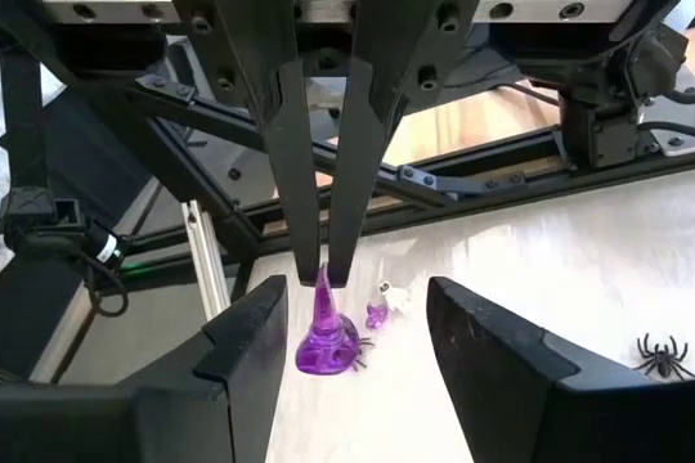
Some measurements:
Which way is the purple cone at pixel (x=328, y=346), left or right of the gripper jaws? Return JSON. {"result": "left"}
How far does the TCP still need to travel forward to reach the level of the black spider at pixel (x=663, y=360) in centimetres? Return JSON. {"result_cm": 11.2}
If I want the jaws centered on the black spider at pixel (x=663, y=360) vertically in the wrist view, how far up or down do I go in centimetres? Return JSON. Count up as positive. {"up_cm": -10.7}
